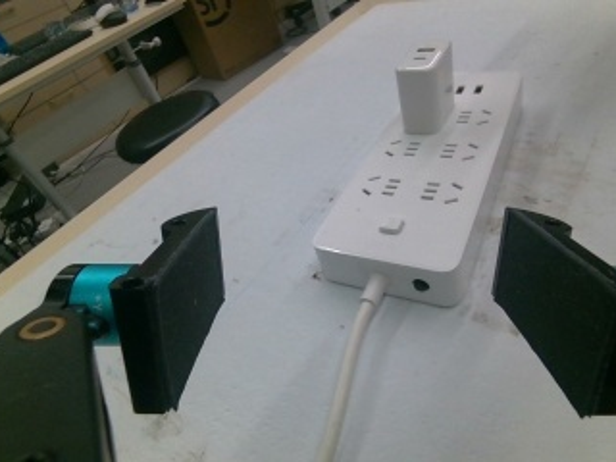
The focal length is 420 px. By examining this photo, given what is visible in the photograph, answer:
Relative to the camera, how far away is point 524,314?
0.096m

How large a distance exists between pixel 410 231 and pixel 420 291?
0.109 feet

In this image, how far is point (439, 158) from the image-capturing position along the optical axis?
0.271 metres

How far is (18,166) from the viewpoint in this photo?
1496 millimetres

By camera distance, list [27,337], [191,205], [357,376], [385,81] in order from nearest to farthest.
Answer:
[27,337] → [357,376] → [191,205] → [385,81]

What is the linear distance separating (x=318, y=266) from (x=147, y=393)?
0.200 meters

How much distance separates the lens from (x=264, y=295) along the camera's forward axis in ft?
0.884

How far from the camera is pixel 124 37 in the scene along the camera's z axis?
1.302 meters

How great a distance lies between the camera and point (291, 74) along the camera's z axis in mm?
528

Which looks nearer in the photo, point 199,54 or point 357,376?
point 357,376

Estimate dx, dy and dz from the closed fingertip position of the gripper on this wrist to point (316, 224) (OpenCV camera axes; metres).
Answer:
(-0.007, -0.012, 0.191)

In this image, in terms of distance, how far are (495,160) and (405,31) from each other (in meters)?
0.338

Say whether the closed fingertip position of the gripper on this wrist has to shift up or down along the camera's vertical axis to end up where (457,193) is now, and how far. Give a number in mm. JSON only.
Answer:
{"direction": "up", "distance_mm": 30}

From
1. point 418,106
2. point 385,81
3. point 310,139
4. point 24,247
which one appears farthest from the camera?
point 24,247

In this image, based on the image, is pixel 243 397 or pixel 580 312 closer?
pixel 580 312

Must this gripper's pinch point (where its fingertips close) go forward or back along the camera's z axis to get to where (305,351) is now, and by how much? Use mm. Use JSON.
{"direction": "forward", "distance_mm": 118}

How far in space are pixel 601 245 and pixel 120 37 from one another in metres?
1.428

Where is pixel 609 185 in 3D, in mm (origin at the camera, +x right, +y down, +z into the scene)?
(187, -28, 252)

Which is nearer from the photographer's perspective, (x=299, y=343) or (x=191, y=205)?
(x=299, y=343)

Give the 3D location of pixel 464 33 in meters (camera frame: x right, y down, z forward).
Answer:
(0.181, -0.227, 0.472)

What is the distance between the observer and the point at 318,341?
23.2 centimetres

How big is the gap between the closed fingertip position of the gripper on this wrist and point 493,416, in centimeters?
11.9

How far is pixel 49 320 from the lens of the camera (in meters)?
0.069

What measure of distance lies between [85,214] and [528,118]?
43.7 cm

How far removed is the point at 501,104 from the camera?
29.6cm

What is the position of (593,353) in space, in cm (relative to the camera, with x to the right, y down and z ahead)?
(5.1, 2.2, 7.2)

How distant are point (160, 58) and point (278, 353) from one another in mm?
2620
